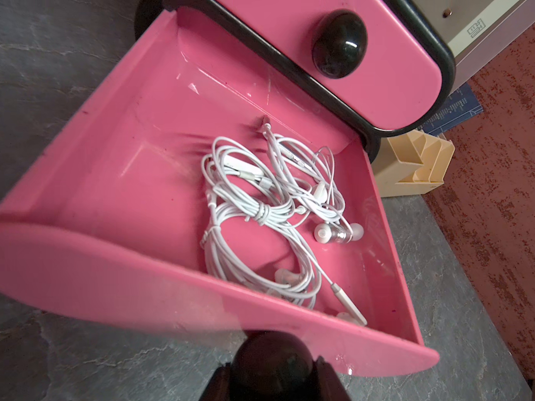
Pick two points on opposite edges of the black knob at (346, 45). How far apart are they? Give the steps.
Real span ≈ 2.5 cm
Edge pixels: (314, 39), (366, 49)
Span in the image = sqrt((366 - 314)^2 + (49 - 39)^2) = 53 px
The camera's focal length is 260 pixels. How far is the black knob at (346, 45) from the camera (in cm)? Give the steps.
Distance = focal length * real span / span in the image = 260 * 2.5 / 53 = 12.3 cm
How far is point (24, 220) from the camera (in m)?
0.070
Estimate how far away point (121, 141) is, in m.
0.122
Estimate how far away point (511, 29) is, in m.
0.292
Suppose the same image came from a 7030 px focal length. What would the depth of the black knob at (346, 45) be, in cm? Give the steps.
Distance = focal length * real span / span in the image = 7030 * 2.5 / 53 = 331.6 cm
